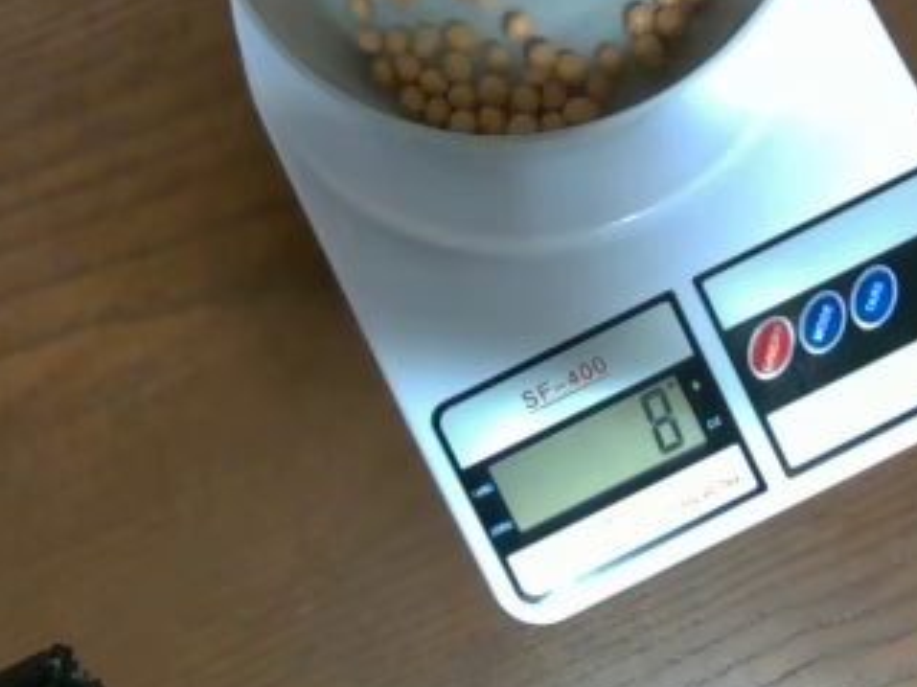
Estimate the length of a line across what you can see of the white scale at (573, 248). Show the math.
True span ~ 15.1 cm
Opposite edges: (362, 330), (907, 70)
Span in the image = sqrt((907 - 362)**2 + (330 - 70)**2) = 604 px
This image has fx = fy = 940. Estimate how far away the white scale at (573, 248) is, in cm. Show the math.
Distance from the camera = focal length * true span / span in the image = 940 * 15.1 / 604 = 23.5 cm
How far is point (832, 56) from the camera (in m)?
0.234
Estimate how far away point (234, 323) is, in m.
0.255
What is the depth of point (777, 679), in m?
0.243
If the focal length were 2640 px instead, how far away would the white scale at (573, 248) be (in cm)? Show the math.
Distance from the camera = focal length * true span / span in the image = 2640 * 15.1 / 604 = 66.0 cm
